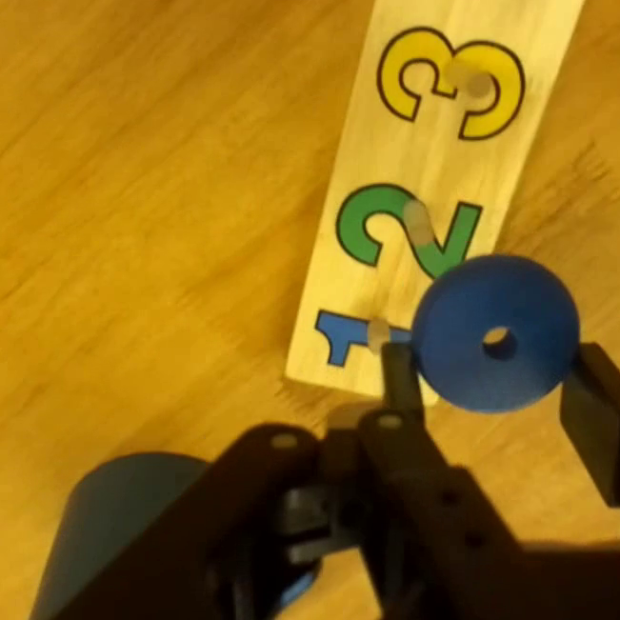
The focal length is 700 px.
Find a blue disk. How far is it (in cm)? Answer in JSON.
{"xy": [464, 336], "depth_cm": 16.4}
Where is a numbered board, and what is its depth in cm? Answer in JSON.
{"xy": [445, 162], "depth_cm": 21.4}
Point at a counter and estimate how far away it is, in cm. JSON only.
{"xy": [49, 206], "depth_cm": 21.6}
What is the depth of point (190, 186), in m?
0.215
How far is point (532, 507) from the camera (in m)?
0.277
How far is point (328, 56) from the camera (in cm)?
20.0
